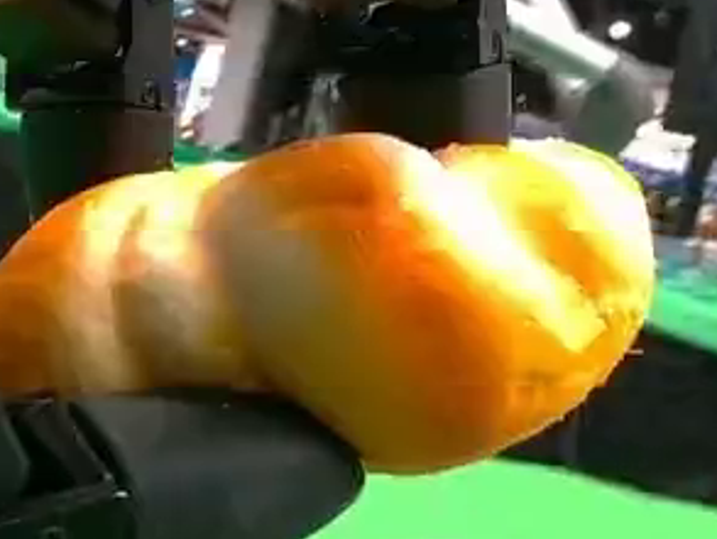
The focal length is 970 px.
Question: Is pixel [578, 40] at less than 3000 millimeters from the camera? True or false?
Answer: True.

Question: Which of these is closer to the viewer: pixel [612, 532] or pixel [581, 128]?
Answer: pixel [612, 532]

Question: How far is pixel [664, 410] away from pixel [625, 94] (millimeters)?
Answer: 811

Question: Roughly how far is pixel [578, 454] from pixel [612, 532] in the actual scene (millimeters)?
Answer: 507

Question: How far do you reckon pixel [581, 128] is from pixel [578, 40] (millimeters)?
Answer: 159

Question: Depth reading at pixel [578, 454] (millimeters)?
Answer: 969

